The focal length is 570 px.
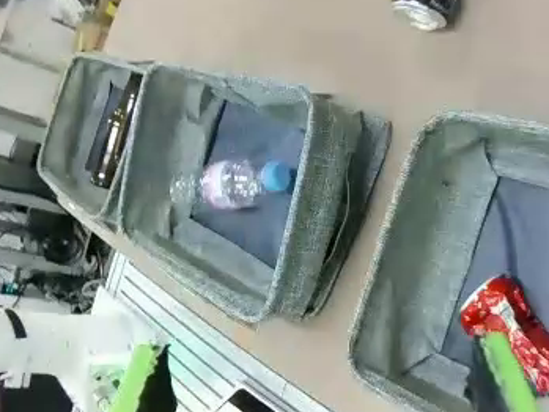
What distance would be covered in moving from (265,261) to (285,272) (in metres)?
0.134

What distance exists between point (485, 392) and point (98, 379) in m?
0.938

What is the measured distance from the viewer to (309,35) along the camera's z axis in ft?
2.124

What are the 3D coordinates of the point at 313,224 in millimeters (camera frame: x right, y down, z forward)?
(35, 16, 500)

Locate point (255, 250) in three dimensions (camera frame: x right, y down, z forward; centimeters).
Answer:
(-2.1, 5.1, 63.8)

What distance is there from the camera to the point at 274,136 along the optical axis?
2.128 ft

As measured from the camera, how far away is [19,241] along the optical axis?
234.4 cm

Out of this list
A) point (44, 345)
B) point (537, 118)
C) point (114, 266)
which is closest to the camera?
point (537, 118)

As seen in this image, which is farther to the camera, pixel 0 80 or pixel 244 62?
pixel 0 80

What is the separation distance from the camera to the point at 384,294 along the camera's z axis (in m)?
0.441

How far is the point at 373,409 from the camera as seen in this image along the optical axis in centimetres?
50.0

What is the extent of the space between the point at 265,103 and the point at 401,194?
0.195m

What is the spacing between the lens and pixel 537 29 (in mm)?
448

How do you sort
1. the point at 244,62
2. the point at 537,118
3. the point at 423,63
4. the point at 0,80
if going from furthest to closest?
the point at 0,80, the point at 244,62, the point at 423,63, the point at 537,118

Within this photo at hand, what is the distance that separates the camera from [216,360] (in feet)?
2.806

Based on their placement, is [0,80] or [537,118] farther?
[0,80]

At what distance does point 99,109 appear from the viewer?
96.7 cm

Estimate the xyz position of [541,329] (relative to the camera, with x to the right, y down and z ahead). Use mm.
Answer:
(202, 96, 391)

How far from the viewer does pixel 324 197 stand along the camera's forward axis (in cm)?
49.9

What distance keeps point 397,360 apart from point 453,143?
0.186 metres

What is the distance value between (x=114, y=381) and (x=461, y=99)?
0.775 m

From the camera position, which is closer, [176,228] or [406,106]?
[406,106]

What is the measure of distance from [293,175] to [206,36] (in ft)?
0.988
